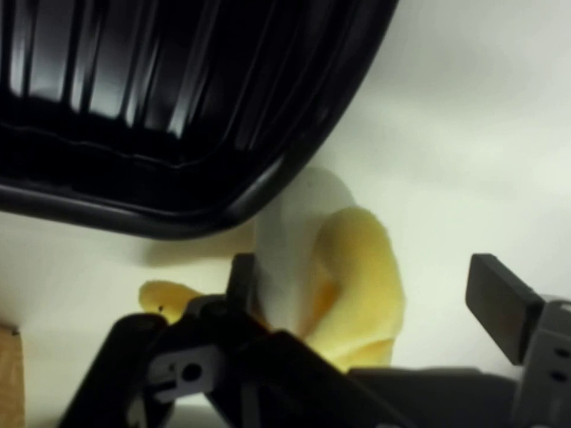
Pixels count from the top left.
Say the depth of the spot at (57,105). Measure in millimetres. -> 141 mm
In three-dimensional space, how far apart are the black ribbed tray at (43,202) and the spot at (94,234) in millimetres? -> 48 mm
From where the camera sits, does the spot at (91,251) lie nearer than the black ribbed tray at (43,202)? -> no
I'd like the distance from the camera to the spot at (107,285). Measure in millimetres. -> 191 mm
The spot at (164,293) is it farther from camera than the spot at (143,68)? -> yes
